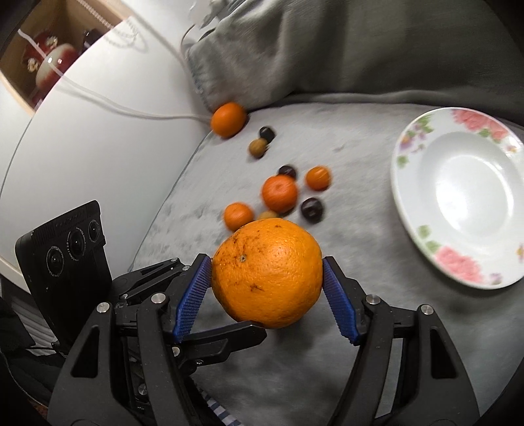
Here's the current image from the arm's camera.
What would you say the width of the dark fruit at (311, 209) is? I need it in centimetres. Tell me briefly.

Side to side, the width of the dark fruit at (311, 209) is about 2.4cm.

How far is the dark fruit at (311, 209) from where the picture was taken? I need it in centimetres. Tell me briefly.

The estimated depth of the dark fruit at (311, 209) from the camera is 18.7cm.

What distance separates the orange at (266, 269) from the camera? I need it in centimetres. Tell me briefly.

Looking through the camera, the orange at (266, 269) is about 9.8cm away.

